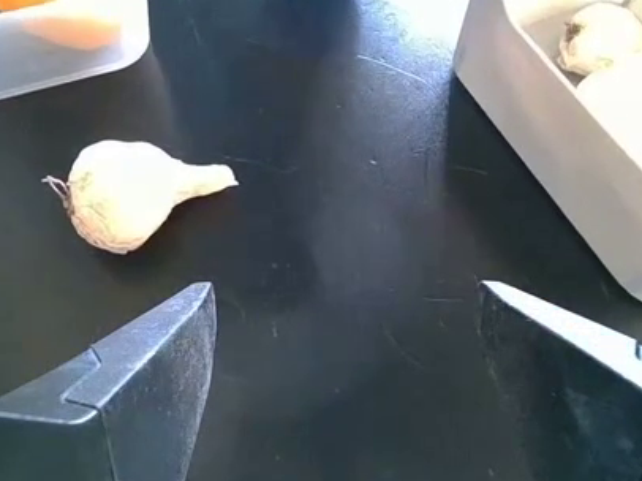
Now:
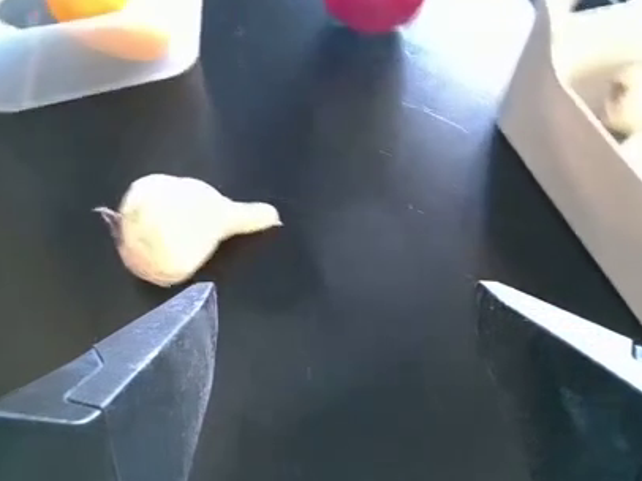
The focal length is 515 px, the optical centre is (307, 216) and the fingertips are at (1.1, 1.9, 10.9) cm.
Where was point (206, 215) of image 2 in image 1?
[159, 180]
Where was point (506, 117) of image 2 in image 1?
[462, 65]
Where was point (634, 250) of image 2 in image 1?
[590, 188]
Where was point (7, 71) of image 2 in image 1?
out of view
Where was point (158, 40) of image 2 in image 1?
[108, 28]
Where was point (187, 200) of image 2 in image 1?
[137, 165]
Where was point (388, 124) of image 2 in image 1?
[343, 79]
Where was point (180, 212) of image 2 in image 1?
[133, 177]
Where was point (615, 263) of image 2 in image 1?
[572, 202]
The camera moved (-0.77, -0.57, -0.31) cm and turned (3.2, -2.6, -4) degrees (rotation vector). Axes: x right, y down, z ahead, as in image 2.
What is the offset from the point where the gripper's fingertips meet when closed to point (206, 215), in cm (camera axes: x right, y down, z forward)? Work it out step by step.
In image 1: (159, 180)
Lens distortion: small
Without the rotation = (159, 180) rotated by (-3.2, 2.6, 4) degrees = (186, 200)
Disparity in x = 186 - 206 = -20 px
Pixels from centre = 186 - 307 = -121 px
Depth = (focal length · move right - pixels from centre · move ahead) / disparity = (515 · (-0.77) - (-121) · (-0.31)) / (-20) = (-396.55 - 37.51) / (-20) = -434.06 / (-20) = 21.7 cm
Right of the camera = (x - centre x) · depth / focal length = (206 - 307) · 21.7 / 515 = -4.3 cm
Down from the camera = (y - centre y) · depth / focal length = (215 - 216) · 21.7 / 515 = 0.0 cm
Offset = (right, down, depth) - fingertips = (-4.3, 0.0, 21.7) - (1.1, 1.9, 10.9) = (-5.4, -1.9, 10.8) cm
Between the fingers? no
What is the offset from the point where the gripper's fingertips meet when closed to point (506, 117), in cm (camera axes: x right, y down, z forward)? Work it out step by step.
In image 1: (462, 65)
Lens distortion: small, but the point shifts too little to triangulate reliably
Depth ≈ 28.1 cm
Right of the camera = (x - centre x) · depth / focal length = (506 - 307) · 28.1 / 515 = 10.9 cm
Down from the camera = (y - centre y) · depth / focal length = (117 - 216) · 28.1 / 515 = -5.4 cm
Offset = (right, down, depth) - fingertips = (10.9, -5.4, 28.1) - (1.1, 1.9, 10.9) = (9.8, -7.3, 17.2) cm
Between the fingers? no
